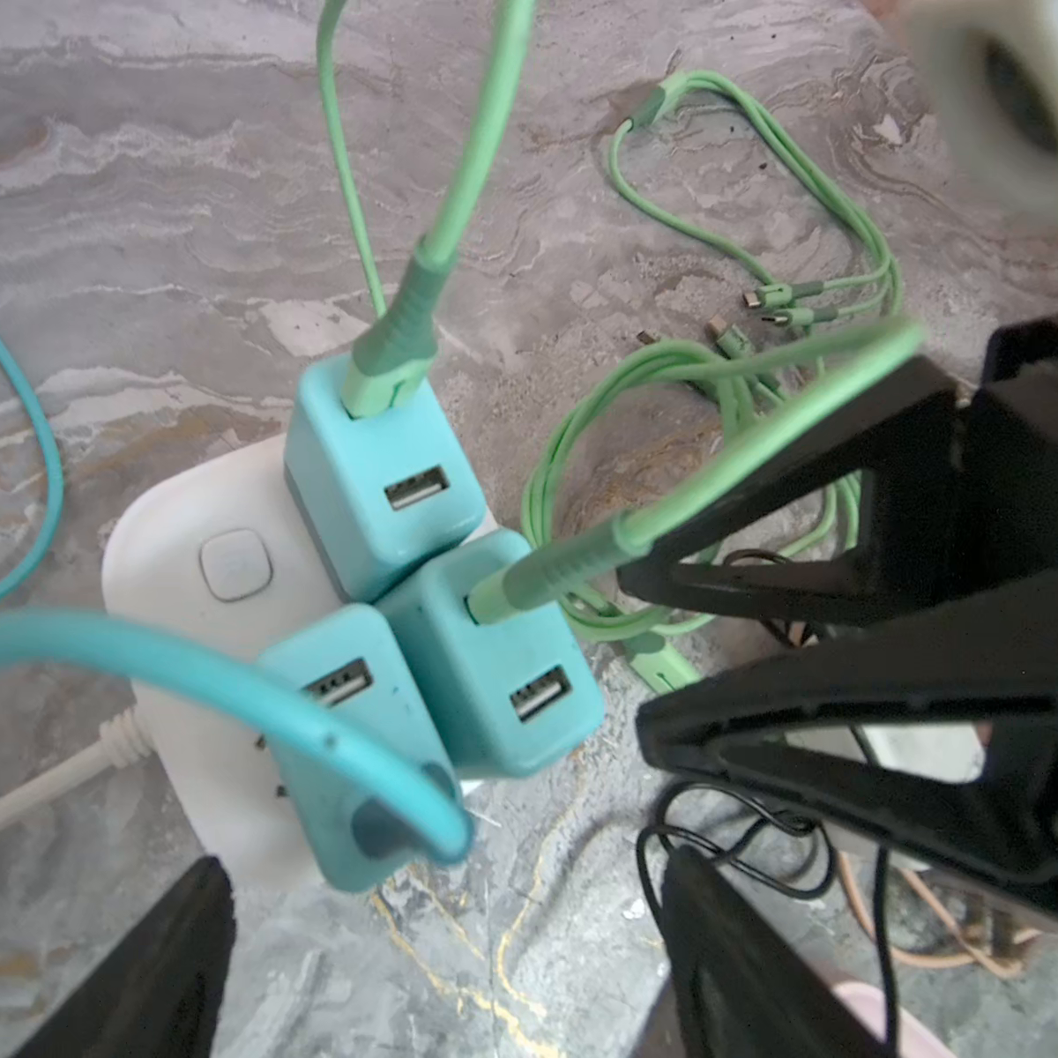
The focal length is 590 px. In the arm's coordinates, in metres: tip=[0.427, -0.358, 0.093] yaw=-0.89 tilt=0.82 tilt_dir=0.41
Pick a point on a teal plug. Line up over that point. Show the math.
Teal plug: at (342, 663)
Where the gripper would land: (364, 828)
Error right in the image ~ -0.017 m
Error up in the image ~ 0.032 m
Image right, in the arm's axes = (cos(yaw), sin(yaw)) = (cos(-0.89), sin(-0.89)) = (0.629, -0.777)
Image up, in the arm's axes = (-sin(yaw), cos(yaw)) = (0.777, 0.629)
Move = error right * image right + error up * image up = -0.017 * (0.629, -0.777) + 0.032 * (0.777, 0.629) = (0.014, 0.033) m
Target = tip + move = (0.427, -0.358) + (0.014, 0.033) = (0.441, -0.325) m
Length of the move = sqrt(0.014**2 + 0.033**2) = 0.036 m
Lined up before the move (within 0.02 m)? 0.036 >= 0.02, so no
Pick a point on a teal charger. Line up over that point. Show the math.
Teal charger: at (383, 482)
Where the gripper would land: (364, 828)
Error right in the image ~ -0.011 m, after correcting for the viewing angle (in raw pixels, the point is right of the landing spot)
Error up in the image ~ 0.063 m
Image right, in the arm's axes = (cos(yaw), sin(yaw)) = (cos(-0.89), sin(-0.89)) = (0.629, -0.777)
Image up, in the arm's axes = (-sin(yaw), cos(yaw)) = (0.777, 0.629)
Move = error right * image right + error up * image up = -0.011 * (0.629, -0.777) + 0.063 * (0.777, 0.629) = (0.042, 0.048) m
Target = tip + move = (0.427, -0.358) + (0.042, 0.048) = (0.469, -0.310) m
Length of the move = sqrt(0.042**2 + 0.048**2) = 0.064 m
Lined up before the move (within 0.02 m)? 0.064 >= 0.02, so no
